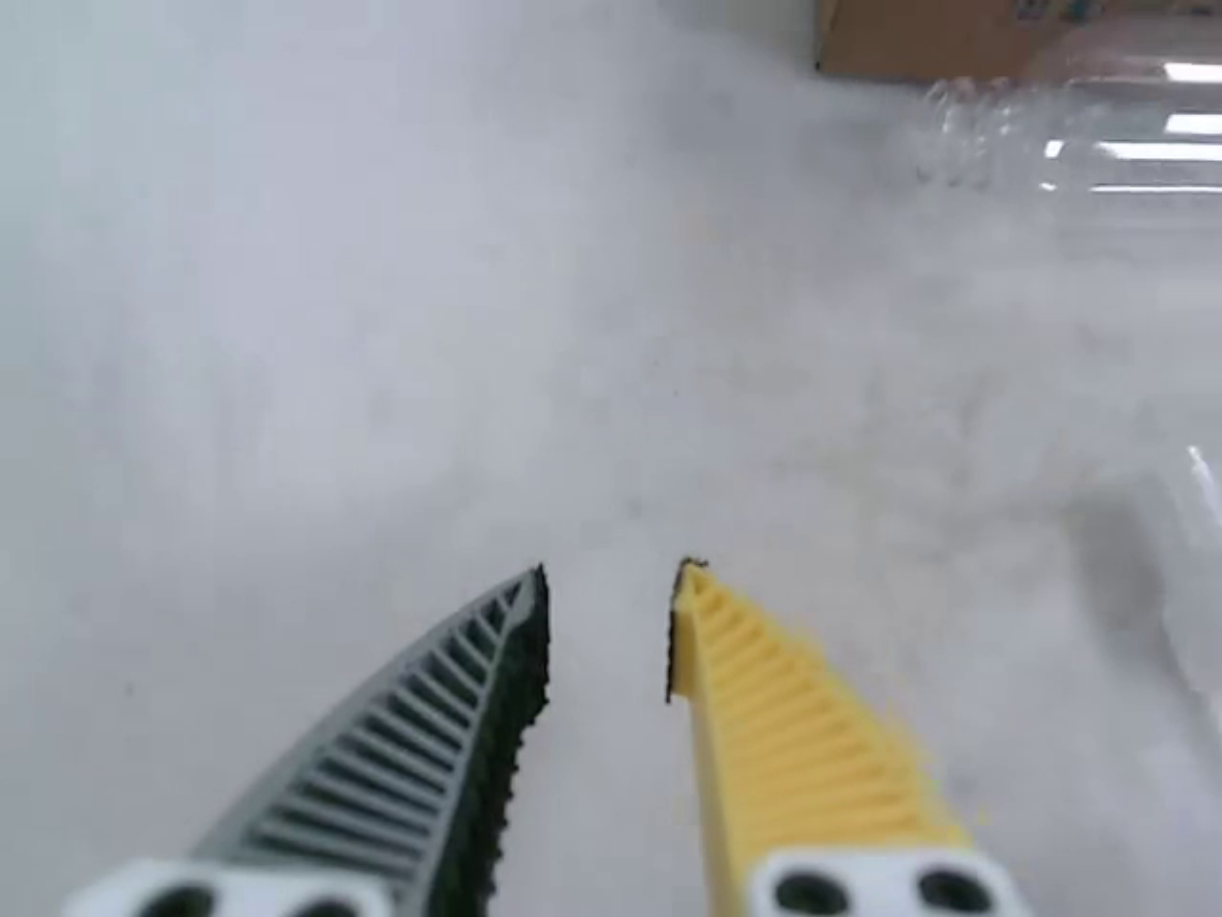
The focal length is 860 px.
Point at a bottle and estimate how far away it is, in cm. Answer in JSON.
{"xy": [1100, 138], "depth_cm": 19.4}
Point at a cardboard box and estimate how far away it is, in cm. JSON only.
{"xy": [884, 39], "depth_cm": 17.5}
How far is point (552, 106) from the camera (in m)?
0.200
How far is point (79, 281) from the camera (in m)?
0.186
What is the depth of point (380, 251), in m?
0.188
